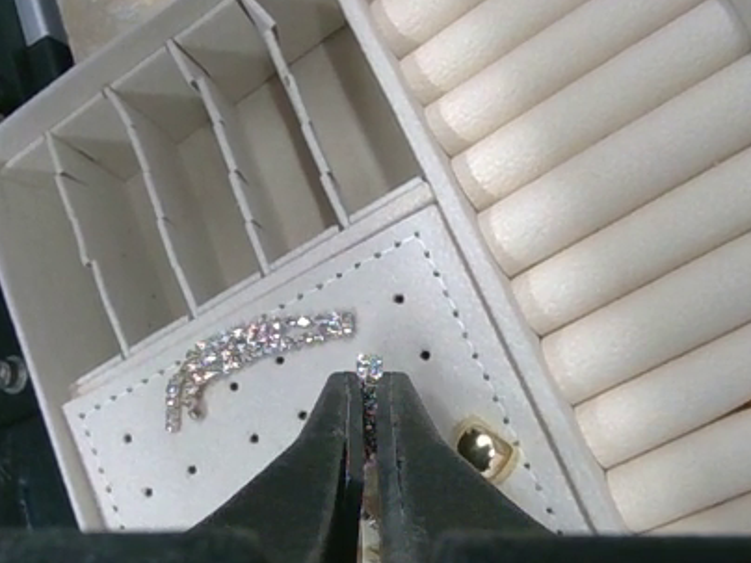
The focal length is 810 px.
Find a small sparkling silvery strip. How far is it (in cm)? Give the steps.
Pixel: (268, 337)
Edges: (166, 398), (320, 314)
Apparent span = √((320 − 166)² + (398 − 314)²) = 175 px
Actual span ≈ 3.8 cm
Distance = focal length × actual span ÷ apparent span = 810 × 3.8 ÷ 175 = 17.6 cm
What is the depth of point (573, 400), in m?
0.15
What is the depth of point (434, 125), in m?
0.17
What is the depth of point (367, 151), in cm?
19.8
